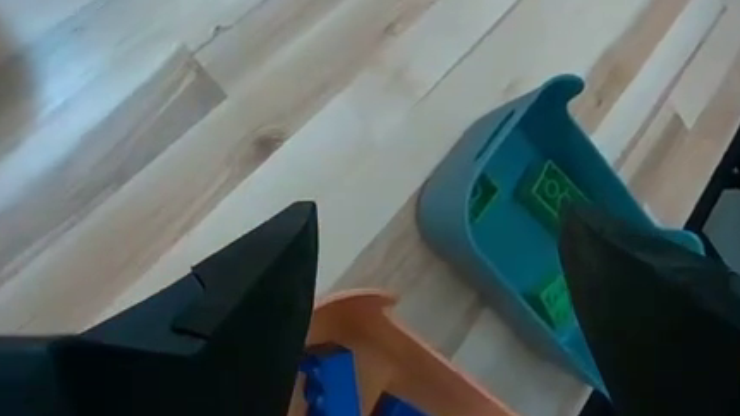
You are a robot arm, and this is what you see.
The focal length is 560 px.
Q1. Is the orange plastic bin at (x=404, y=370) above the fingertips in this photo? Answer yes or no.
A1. No

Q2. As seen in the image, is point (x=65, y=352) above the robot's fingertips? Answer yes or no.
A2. No

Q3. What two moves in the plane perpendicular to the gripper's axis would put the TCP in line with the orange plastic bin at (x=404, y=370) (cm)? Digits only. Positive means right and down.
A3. +0.2, +19.9

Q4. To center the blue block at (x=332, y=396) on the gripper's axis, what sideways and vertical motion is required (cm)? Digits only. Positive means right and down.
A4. -3.9, +18.0

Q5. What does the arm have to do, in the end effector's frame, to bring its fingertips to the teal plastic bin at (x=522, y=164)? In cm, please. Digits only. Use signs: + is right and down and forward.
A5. +9.5, +11.1, +30.0

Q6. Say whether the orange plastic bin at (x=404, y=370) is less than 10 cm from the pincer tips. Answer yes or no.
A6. No

